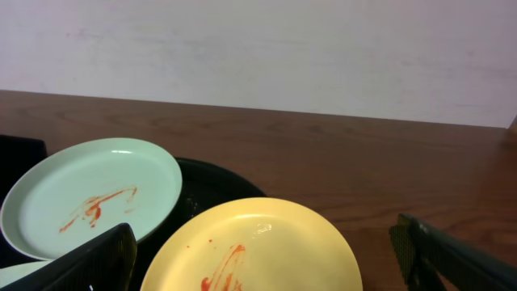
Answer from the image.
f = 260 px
Which half of the photo could be discarded by mistake without losing the part of the back mint plate at <93, 194>, left or right?
right
Would the test x < width / 2 evaluate to true for the back mint plate at <93, 194>?
yes
